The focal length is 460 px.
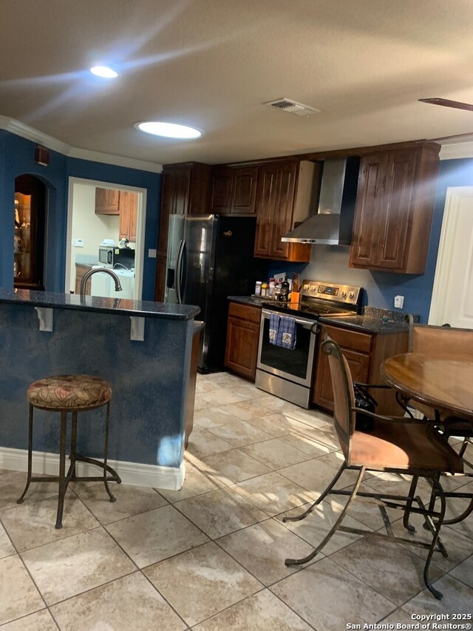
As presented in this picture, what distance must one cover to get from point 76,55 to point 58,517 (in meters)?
2.38

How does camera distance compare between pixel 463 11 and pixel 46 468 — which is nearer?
pixel 463 11

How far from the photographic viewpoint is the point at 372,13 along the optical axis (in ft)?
5.90

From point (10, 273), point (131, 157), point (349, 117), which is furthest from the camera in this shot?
point (131, 157)

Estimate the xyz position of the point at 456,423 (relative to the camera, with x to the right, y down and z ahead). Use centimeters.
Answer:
(108, 53, 223)

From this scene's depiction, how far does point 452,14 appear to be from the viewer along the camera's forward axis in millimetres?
1741

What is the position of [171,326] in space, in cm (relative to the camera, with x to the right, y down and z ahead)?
(-35, 6, 247)

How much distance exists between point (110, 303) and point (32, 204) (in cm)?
382

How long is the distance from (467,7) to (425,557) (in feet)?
7.62

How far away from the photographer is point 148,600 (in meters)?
1.74

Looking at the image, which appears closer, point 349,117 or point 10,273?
point 349,117

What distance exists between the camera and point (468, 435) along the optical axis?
2.18m

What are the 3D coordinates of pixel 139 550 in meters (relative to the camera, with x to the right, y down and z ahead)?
(-0.43, 1.04, 2.02)

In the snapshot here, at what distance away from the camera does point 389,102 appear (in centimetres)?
275

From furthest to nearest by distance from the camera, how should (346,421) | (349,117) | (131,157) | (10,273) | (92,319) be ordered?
(131,157)
(10,273)
(349,117)
(92,319)
(346,421)

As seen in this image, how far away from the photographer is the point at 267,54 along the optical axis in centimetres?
224

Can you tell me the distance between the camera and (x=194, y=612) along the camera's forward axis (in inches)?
66.7

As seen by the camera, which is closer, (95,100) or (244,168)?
(95,100)

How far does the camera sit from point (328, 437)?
3504mm

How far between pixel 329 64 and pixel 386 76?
318 mm

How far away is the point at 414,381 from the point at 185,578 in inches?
50.6

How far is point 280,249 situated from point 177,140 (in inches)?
57.5

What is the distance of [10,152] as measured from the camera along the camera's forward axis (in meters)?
4.20
